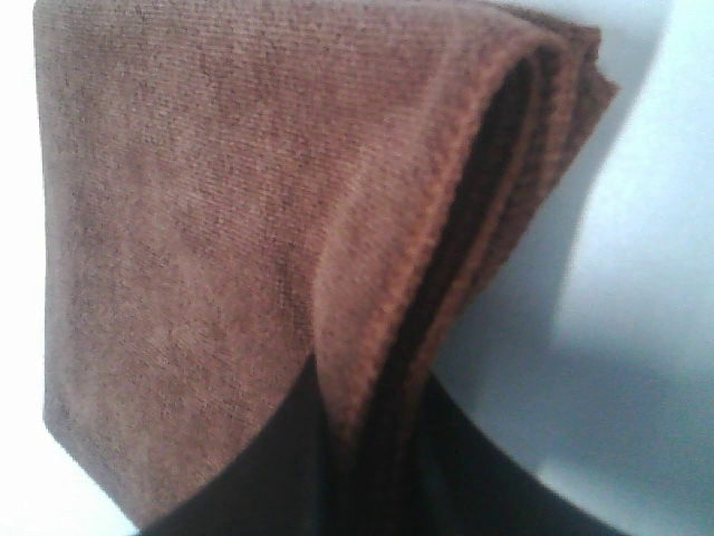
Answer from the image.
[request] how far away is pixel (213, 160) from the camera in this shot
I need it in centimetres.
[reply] 12cm
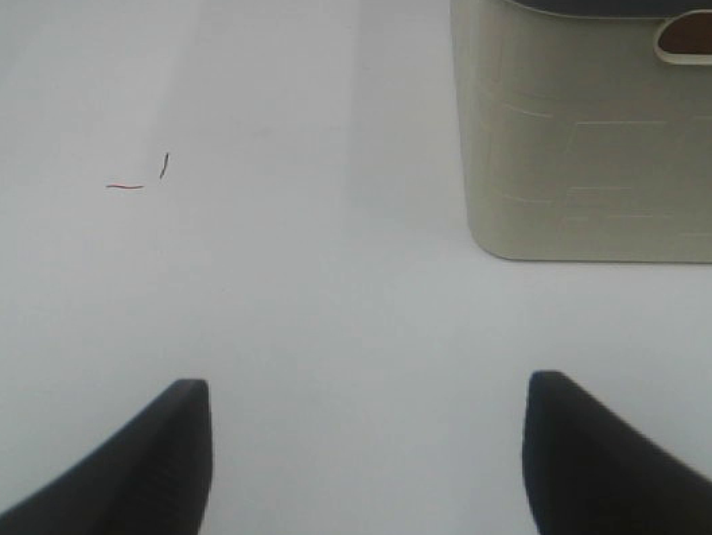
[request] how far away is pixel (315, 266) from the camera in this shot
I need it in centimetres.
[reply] 46cm
